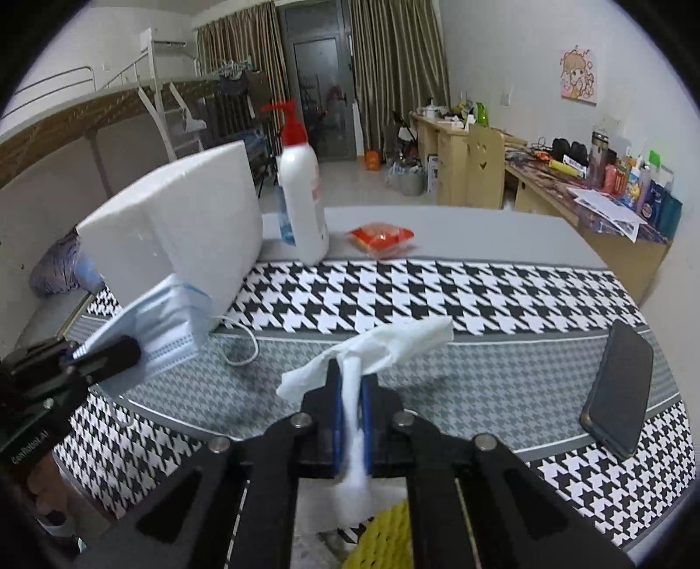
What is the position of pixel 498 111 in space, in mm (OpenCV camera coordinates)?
(1199, -1504, 1525)

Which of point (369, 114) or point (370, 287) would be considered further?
point (369, 114)

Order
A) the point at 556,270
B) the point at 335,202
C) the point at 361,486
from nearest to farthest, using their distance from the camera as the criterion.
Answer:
1. the point at 361,486
2. the point at 556,270
3. the point at 335,202

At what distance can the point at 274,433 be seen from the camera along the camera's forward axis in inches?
2.83

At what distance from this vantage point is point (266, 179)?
3118 millimetres

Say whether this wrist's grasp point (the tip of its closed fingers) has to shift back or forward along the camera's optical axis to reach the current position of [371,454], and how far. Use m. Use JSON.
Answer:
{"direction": "back", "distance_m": 0.060}

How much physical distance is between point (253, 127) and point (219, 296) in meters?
3.754

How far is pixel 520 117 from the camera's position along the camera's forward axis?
1247 millimetres

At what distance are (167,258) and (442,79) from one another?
3.803 metres

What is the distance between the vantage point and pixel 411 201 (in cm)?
223.8

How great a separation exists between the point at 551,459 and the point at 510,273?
22.6cm

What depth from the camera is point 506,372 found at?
0.642ft

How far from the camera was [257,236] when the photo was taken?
344 millimetres

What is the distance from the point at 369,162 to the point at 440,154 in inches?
59.59

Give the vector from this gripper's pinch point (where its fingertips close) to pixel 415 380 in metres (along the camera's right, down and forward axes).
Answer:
(0.051, 0.029, 0.075)

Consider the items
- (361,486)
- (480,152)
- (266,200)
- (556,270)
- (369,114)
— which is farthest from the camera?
(369,114)

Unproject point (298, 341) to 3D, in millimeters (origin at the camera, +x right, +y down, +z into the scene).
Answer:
(-49, 40, 246)

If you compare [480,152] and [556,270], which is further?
[480,152]

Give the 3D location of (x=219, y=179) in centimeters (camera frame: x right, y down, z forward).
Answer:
(-14.0, -12.7, 24.3)

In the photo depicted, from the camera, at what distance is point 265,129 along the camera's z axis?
2968 mm

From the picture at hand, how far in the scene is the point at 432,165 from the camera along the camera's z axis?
85.22 inches

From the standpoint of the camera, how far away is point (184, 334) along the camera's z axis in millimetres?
129

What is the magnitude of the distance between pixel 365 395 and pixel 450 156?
1786 mm

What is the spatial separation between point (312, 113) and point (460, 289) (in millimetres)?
3867

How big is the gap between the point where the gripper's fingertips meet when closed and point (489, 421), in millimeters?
125

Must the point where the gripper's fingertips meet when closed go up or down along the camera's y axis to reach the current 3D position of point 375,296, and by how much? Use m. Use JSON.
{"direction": "up", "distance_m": 0.038}

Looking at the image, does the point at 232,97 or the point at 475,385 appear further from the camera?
the point at 232,97
